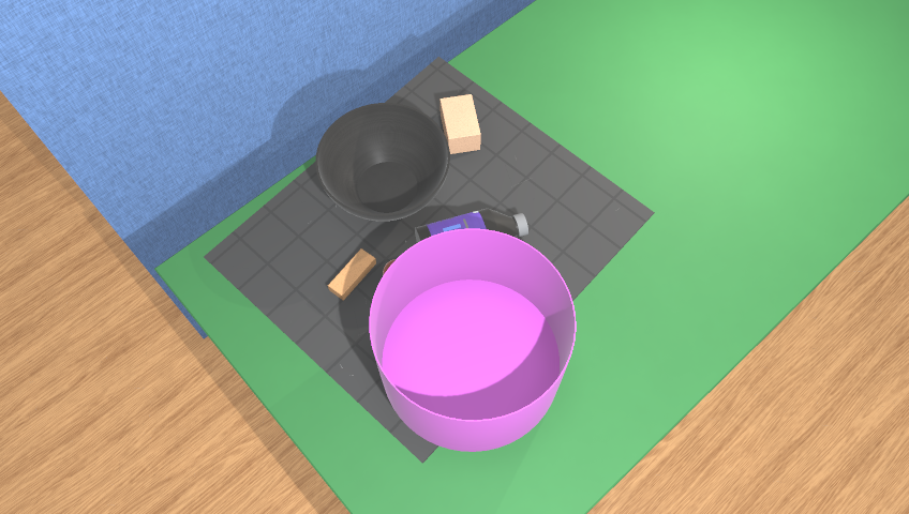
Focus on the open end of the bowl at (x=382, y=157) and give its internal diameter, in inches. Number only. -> 6.8
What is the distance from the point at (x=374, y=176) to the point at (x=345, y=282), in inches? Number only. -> 6.9
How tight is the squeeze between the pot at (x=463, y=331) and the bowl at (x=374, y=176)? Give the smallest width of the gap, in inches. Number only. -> 3.1
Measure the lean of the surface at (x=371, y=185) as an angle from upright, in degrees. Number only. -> 90
